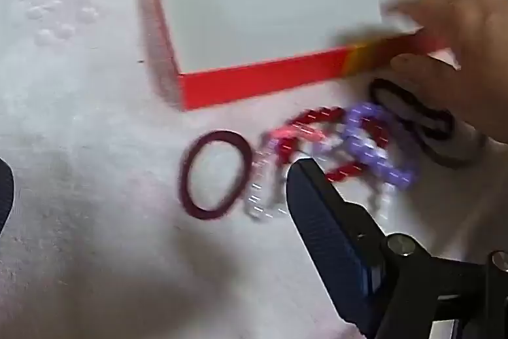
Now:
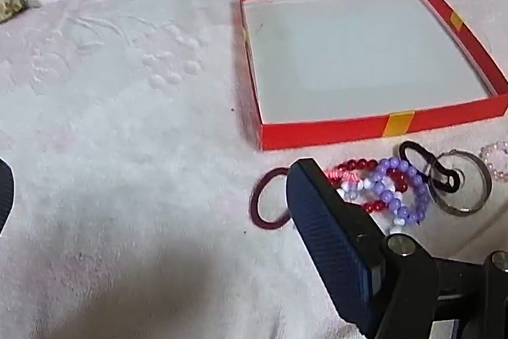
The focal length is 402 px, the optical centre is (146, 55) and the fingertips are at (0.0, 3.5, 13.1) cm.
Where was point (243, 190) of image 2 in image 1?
[166, 168]
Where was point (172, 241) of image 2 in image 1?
[81, 249]
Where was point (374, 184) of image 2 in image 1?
[345, 140]
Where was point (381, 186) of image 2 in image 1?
[355, 142]
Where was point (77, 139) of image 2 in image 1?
out of view
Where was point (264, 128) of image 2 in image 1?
[184, 80]
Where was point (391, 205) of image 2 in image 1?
[373, 167]
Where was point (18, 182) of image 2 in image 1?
out of view
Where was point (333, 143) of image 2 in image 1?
[274, 91]
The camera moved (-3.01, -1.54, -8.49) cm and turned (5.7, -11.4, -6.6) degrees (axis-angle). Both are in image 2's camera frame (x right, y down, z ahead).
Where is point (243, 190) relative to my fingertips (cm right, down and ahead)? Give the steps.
Same point in image 1: (166, 168)
Lens distortion: too large to triangulate
Estimated depth: about 30.2 cm
Right of the camera: about 7.7 cm
Down from the camera: about 10.7 cm
Offset = (right, down, depth) - fingertips = (7.7, 10.7, 30.2) - (0.0, 3.5, 13.1) = (7.7, 7.2, 17.1) cm
If I closed now, would that point be between the fingertips? no
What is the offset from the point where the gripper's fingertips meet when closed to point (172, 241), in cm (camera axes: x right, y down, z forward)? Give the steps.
Same point in image 1: (81, 249)
Lens distortion: large, but it mostly cancels out here
With the camera's turn undone = (81, 249) rotated by (-5.7, 11.4, 6.6) degrees = (135, 292)
Parallax in y = 292 - 241 = 51 px
Pixels from centre = 292 - 55 = 237 px
Depth = (focal length * move down - pixels from centre * move ahead) / parallax = (402 * (-1.54) - 237 * (-8.49)) / 51 = (-619.08 - (-2012.13)) / 51 = 1393.05 / 51 = 27.3 cm
Right of the camera: about 2.0 cm
Down from the camera: about 13.6 cm
Offset = (right, down, depth) - fingertips = (2.0, 13.6, 27.3) - (0.0, 3.5, 13.1) = (2.0, 10.1, 14.2) cm
If I closed now, would that point be between the fingertips? no
